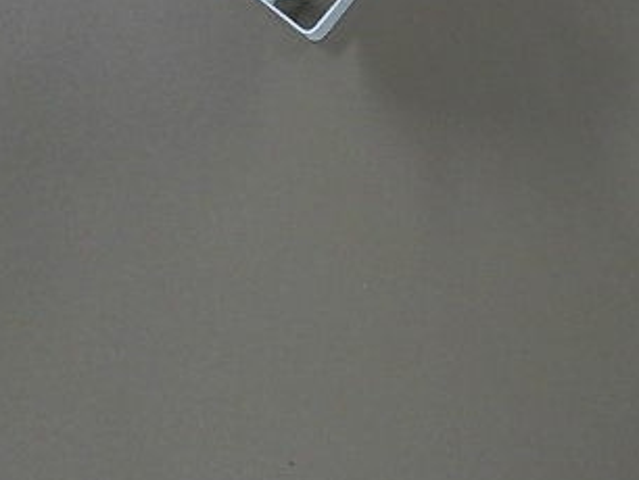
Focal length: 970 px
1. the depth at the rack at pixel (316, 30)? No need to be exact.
Estimated at 42 cm.
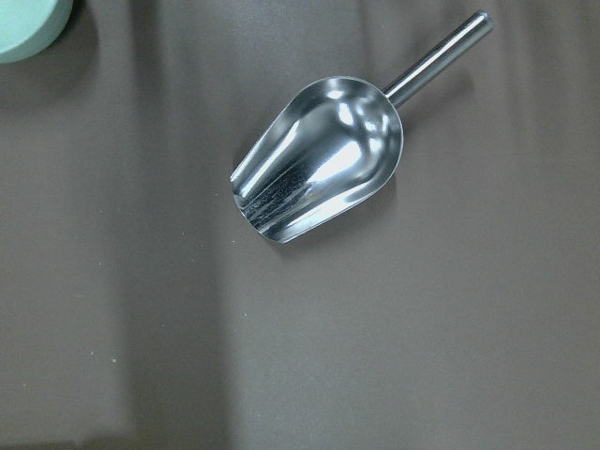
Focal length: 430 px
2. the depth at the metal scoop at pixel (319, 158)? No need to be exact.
Estimated at 34 cm.
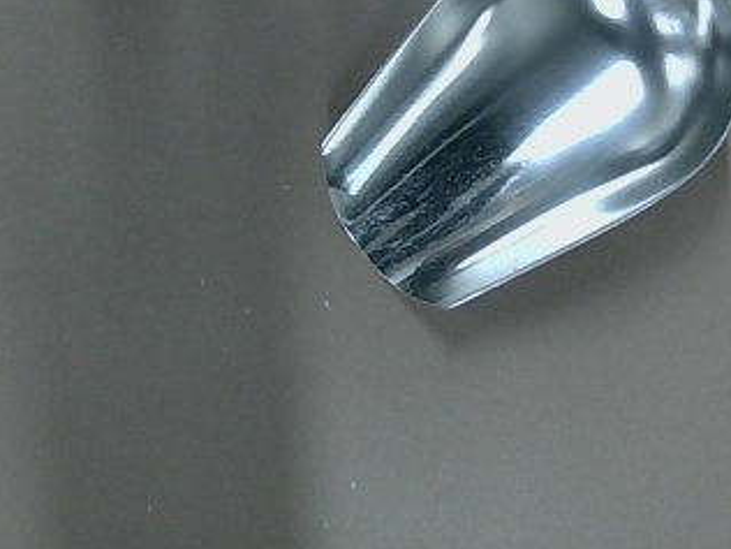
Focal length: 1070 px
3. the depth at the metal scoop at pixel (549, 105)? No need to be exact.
Estimated at 34 cm.
